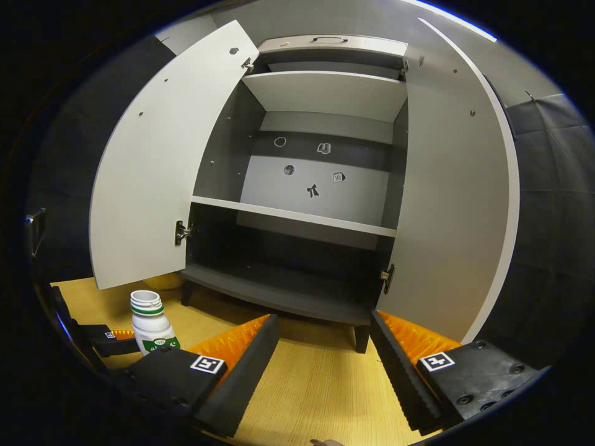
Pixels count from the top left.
> From the viewpoint of this shot, is the spot at pixel (245,129) under 0.73m away?
yes
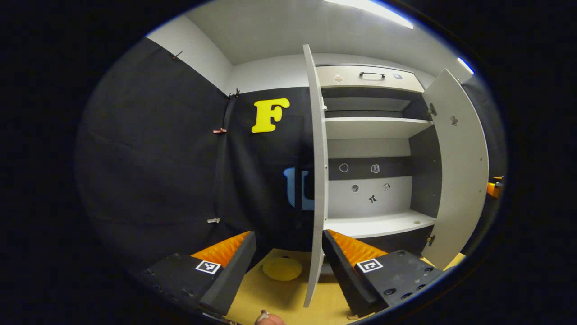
> From the viewpoint of this shot, is the yellow coaster at pixel (282,268) under 0.41m away?
no
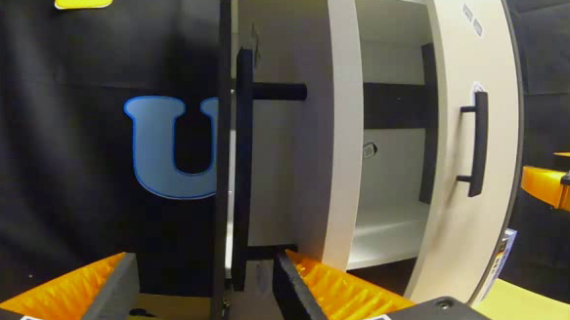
> From the viewpoint of this shot, is the spot at pixel (132,229) under 1.4m away?
yes
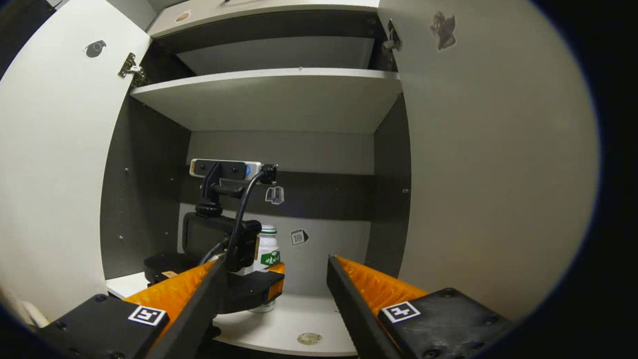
> From the viewpoint of this shot, is the shelf at pixel (270,98) under 0.5m away?
yes
